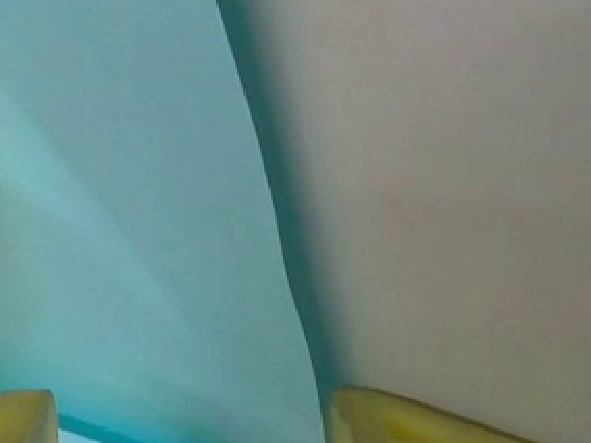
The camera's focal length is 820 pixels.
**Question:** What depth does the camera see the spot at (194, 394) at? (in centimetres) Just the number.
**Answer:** 11.4

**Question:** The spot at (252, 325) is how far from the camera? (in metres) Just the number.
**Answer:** 0.102

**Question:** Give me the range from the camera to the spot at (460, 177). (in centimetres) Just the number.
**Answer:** 7.6

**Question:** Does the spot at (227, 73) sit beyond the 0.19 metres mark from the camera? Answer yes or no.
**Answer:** No

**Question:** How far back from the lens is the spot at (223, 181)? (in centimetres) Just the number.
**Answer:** 9.5

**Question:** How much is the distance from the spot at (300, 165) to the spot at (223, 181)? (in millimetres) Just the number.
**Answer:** 12

